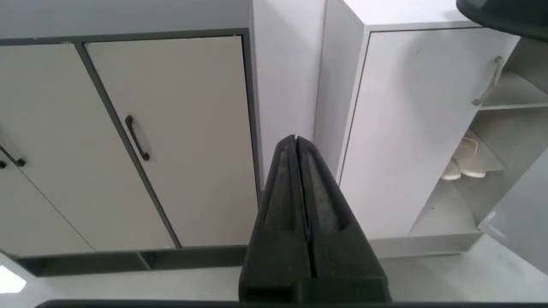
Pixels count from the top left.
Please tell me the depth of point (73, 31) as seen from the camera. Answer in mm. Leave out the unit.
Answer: 454
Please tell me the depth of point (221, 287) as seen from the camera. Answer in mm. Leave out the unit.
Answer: 969
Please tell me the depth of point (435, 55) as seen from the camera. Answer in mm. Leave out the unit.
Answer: 489
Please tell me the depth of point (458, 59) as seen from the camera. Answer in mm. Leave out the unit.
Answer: 497
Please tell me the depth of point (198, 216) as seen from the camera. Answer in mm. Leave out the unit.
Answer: 782
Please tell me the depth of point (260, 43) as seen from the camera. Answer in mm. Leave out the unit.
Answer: 761
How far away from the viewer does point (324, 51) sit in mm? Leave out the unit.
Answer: 749
